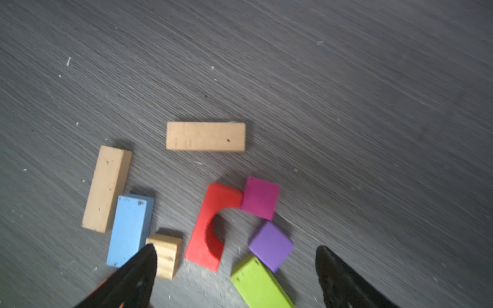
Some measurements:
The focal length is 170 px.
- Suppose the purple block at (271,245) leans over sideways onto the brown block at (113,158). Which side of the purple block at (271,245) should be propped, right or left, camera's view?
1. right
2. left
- 2
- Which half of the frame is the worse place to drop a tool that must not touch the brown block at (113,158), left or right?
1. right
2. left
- 2
